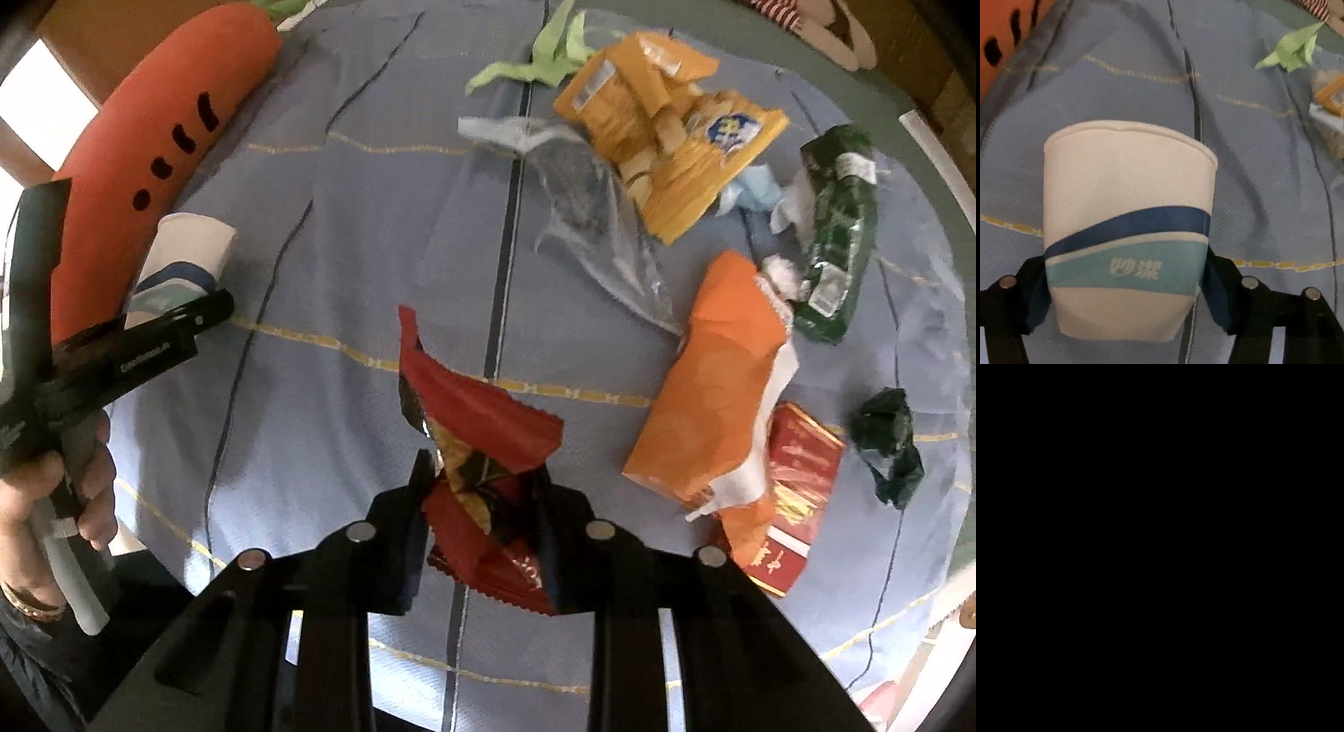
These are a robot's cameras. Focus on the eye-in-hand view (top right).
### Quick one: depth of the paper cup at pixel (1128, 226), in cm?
Approx. 7.9 centimetres

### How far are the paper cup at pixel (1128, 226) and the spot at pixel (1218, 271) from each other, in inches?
Approx. 1.6 inches

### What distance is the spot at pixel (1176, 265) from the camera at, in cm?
Approx. 8.3 centimetres

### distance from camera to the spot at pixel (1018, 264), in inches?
Approx. 4.6 inches

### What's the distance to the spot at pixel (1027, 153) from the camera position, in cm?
Approx. 14.3 centimetres

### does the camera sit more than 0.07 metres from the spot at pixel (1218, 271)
Yep

